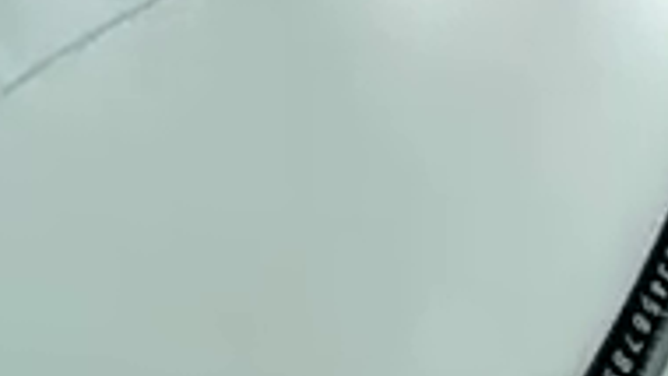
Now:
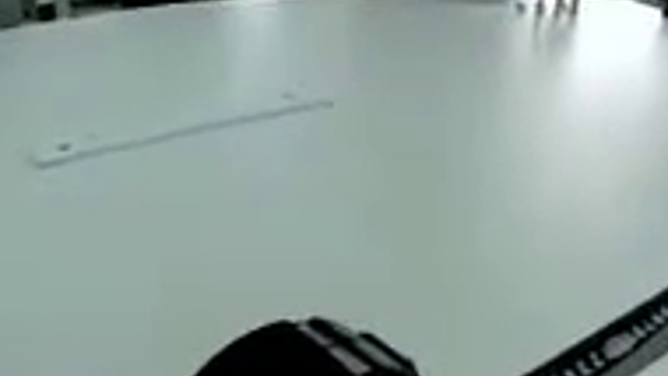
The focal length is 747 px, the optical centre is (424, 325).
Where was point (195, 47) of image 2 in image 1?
out of view
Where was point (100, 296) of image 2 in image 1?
[21, 350]
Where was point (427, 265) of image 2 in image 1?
[408, 166]
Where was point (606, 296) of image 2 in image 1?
[627, 154]
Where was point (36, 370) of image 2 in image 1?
out of view
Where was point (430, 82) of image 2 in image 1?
out of view
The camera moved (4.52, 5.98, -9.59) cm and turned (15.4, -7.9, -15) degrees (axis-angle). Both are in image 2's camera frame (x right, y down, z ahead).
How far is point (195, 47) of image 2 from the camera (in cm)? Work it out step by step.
Match in image 1: out of view, so can't triangulate
Depth ≈ 85.8 cm
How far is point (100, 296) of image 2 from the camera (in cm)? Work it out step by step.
Match in image 1: (21, 350)
Lens distortion: too large to triangulate
Depth ≈ 36.8 cm
